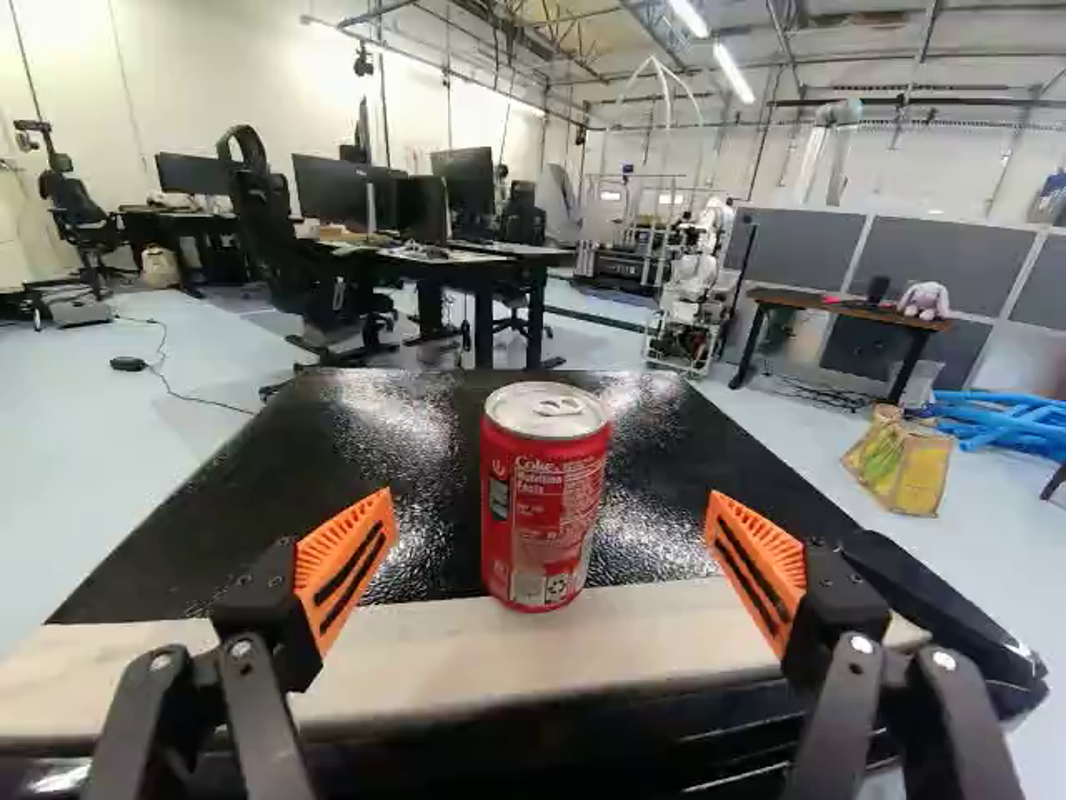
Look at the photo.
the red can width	54 mm
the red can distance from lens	167 mm
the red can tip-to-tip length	112 mm
